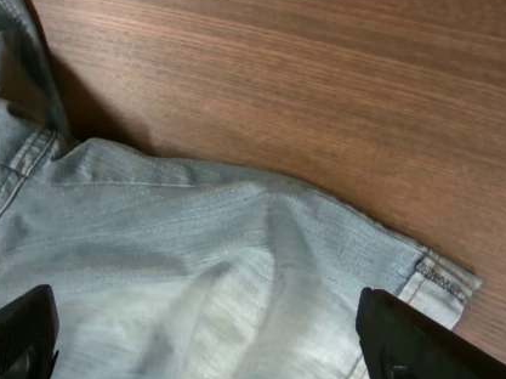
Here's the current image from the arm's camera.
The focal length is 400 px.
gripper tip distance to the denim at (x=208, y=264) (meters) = 0.184
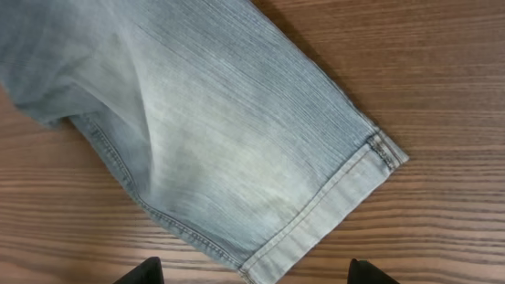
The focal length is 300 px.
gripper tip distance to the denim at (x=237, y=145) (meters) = 0.178
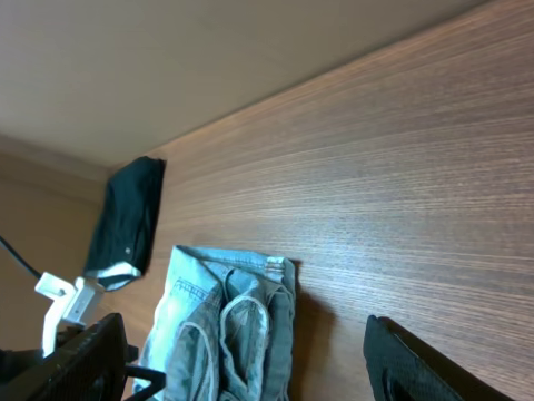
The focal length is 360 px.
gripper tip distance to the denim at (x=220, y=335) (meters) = 0.293
